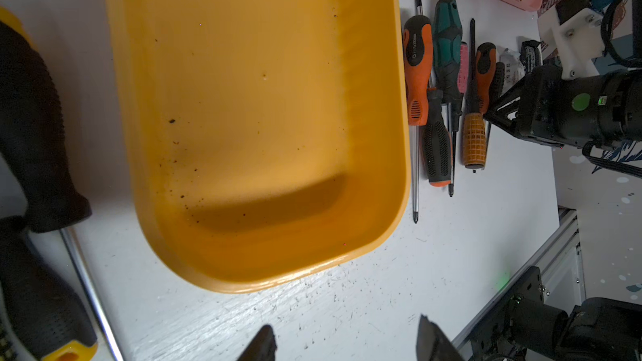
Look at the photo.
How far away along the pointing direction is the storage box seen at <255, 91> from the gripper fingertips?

14.1 cm.

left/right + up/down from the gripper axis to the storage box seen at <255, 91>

6.6 cm to the left; 5.3 cm up.

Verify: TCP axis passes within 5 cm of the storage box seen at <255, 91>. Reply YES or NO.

NO

